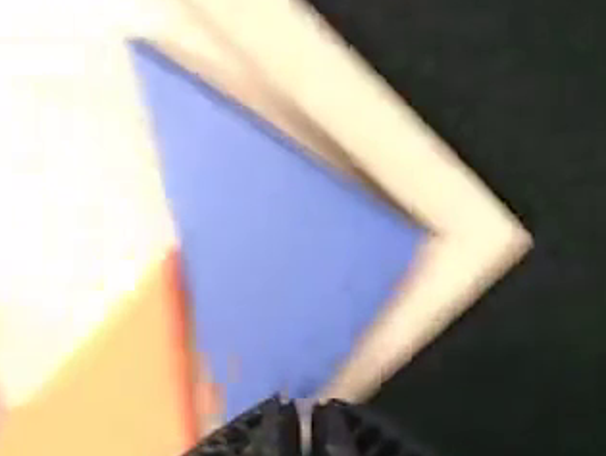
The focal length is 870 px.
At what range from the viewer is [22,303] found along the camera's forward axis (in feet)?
0.459

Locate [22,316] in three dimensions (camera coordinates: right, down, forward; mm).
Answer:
(-44, 14, 141)

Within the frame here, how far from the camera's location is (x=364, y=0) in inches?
5.06

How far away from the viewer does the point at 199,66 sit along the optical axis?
0.425 ft

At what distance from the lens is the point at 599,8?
12.8 centimetres

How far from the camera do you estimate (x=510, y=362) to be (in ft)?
0.469

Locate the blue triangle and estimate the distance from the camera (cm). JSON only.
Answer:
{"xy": [268, 235], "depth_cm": 12.9}

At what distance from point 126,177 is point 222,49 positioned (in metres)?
0.024

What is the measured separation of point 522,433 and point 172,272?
0.216 ft

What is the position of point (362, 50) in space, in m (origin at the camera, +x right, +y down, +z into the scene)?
(0.009, -0.026, 0.130)

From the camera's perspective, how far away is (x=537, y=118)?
0.132 meters

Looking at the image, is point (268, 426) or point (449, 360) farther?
point (449, 360)

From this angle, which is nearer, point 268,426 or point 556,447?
point 268,426

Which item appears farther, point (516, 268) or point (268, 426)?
point (516, 268)

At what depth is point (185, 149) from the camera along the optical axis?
127mm

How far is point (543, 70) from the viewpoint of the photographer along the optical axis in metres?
0.130

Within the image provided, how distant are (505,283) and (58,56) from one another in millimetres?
75

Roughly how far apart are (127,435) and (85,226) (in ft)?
0.109
